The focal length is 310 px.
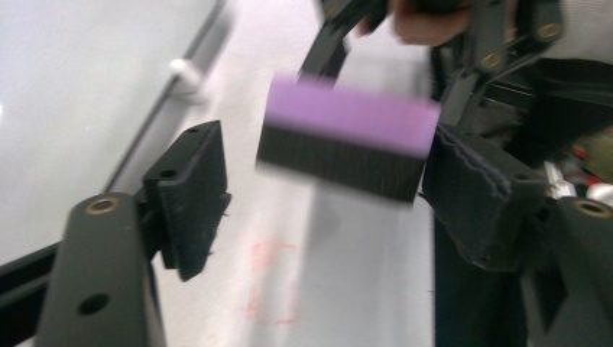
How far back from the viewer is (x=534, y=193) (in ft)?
0.232

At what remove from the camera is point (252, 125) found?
9.29 inches

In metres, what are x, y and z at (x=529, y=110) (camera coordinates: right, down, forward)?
(0.244, -0.069, 0.340)

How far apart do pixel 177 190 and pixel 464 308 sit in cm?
19.4

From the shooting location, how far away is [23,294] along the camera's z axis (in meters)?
0.062

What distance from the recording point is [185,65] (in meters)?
0.208

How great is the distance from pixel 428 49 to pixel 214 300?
303 millimetres

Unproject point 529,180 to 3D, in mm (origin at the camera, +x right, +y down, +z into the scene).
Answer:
(51, 1, 71)

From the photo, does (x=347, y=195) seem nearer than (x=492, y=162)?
No

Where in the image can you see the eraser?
(347, 136)

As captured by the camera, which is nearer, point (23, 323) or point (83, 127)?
point (23, 323)

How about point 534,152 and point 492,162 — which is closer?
point 492,162

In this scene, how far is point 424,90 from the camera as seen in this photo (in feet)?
0.950

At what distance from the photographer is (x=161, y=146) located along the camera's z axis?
0.694 ft

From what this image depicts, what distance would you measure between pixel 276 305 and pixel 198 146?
0.119m

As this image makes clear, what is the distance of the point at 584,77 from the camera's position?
0.283 meters

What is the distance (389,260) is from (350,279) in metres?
0.030

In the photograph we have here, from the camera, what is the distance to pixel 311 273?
18.9 cm
